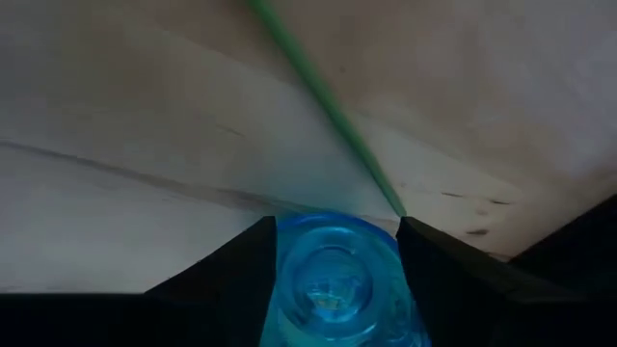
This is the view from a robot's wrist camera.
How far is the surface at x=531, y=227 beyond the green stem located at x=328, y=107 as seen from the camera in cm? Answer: 8.4 cm.
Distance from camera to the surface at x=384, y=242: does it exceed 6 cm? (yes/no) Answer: Yes.
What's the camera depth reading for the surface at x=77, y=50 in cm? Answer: 7.1 cm.
